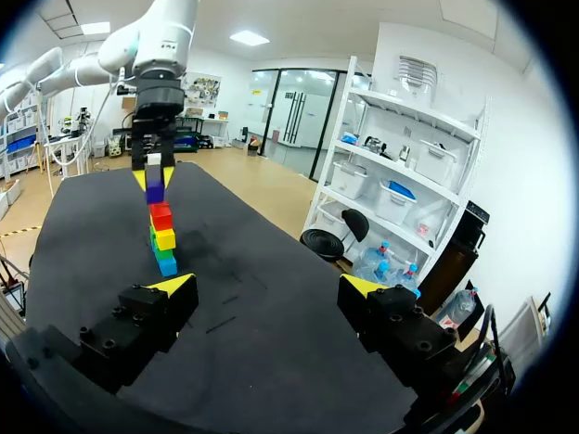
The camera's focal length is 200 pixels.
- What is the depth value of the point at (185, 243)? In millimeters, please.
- Estimated at 395 millimeters.
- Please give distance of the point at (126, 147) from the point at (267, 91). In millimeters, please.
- Approximately 3332 millimeters.
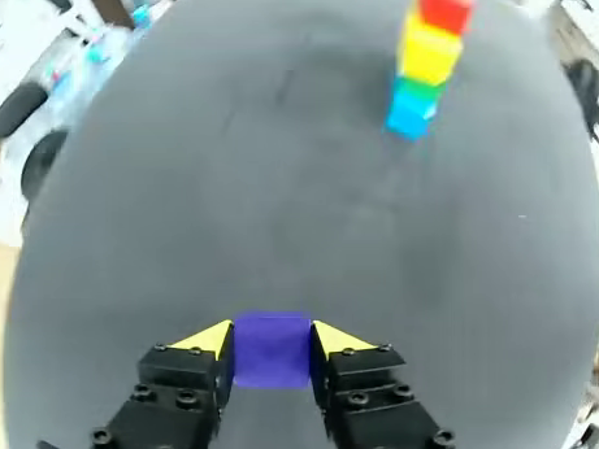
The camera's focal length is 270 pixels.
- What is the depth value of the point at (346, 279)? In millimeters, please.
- Estimated at 177 millimeters.
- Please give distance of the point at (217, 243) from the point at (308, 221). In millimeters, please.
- Approximately 64 millimeters.
